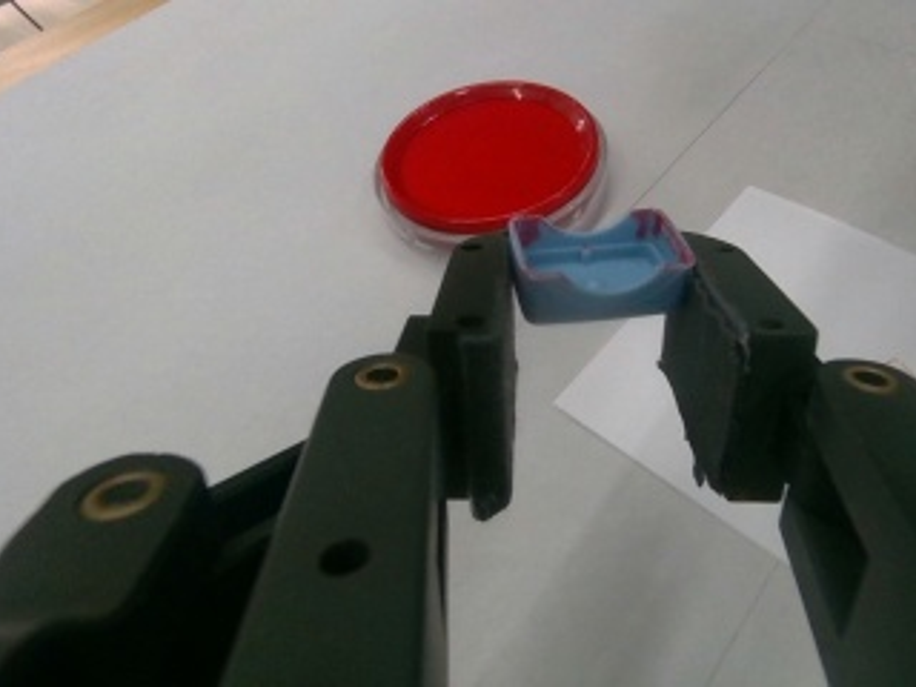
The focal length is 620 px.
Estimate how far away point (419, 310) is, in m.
0.195
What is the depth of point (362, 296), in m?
0.200
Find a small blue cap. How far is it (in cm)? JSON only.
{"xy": [602, 264], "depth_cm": 8.4}
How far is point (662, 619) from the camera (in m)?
0.137
